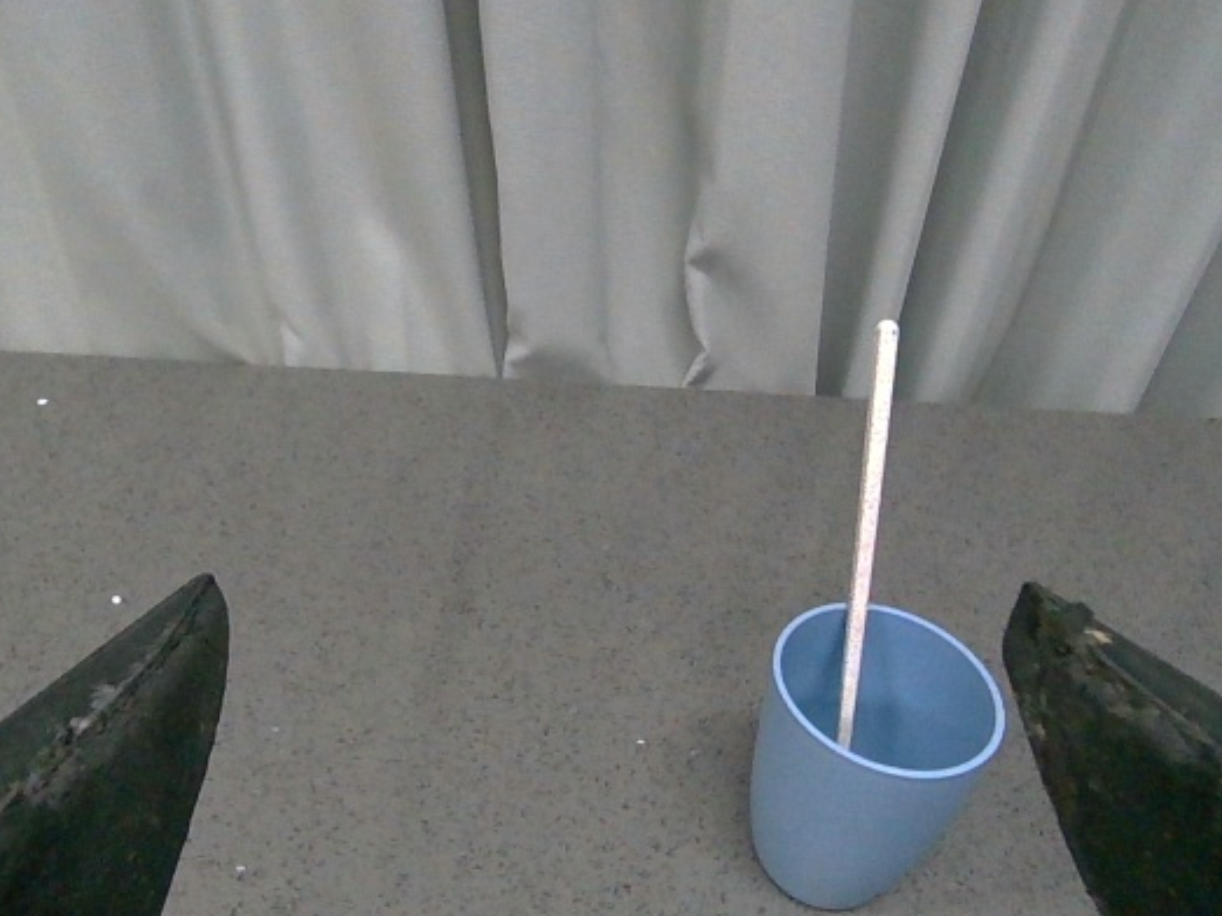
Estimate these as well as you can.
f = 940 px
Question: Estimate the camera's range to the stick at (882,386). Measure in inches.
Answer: About 12.2 in

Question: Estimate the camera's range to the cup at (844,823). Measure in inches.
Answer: About 12.5 in

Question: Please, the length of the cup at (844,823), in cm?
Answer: About 11.6 cm

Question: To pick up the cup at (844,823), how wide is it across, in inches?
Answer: About 2.8 in

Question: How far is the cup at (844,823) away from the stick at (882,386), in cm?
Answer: About 15.0 cm

